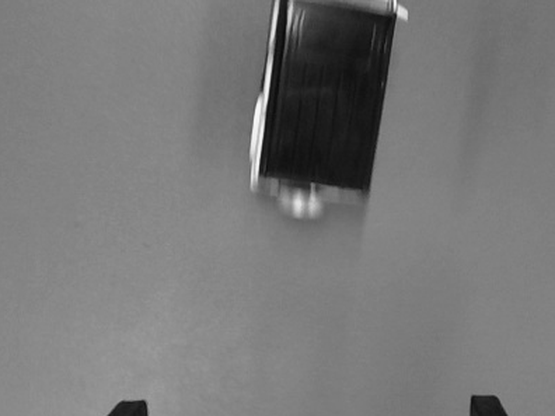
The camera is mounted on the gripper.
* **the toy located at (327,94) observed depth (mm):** 212
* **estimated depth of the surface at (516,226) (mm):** 255
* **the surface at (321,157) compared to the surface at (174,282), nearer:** surface at (321,157)
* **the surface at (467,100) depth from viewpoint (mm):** 245
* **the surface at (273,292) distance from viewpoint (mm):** 259
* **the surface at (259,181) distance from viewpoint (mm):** 245
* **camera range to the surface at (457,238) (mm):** 256
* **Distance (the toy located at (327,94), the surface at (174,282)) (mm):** 113
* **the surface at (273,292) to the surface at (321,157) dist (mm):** 75
